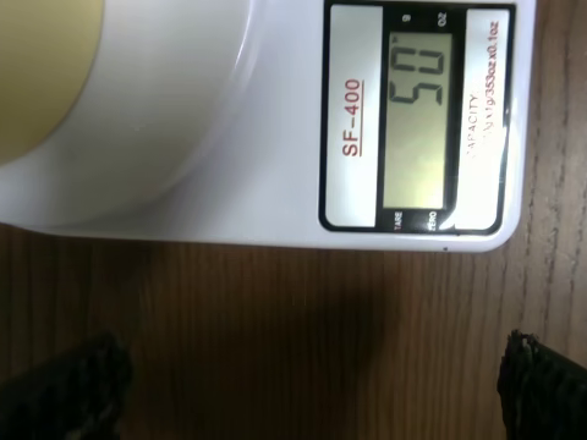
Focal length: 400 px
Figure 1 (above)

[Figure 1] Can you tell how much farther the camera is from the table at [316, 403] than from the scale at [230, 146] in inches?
approximately 1.2 inches
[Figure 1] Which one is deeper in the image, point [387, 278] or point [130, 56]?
point [387, 278]
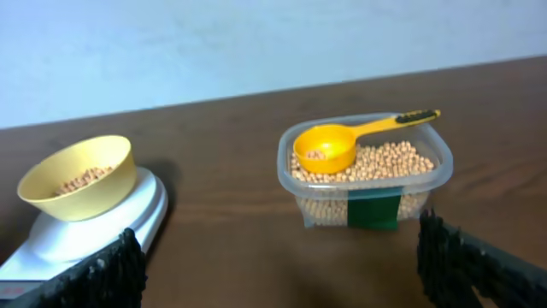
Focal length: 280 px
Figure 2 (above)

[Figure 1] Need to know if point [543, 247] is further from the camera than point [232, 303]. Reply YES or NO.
NO
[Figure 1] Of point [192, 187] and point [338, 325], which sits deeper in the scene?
point [338, 325]
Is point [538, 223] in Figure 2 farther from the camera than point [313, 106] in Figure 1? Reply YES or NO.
YES
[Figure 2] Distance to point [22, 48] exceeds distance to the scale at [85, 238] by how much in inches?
approximately 11.3 inches
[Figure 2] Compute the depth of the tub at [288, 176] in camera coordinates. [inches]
approximately 10.0 inches
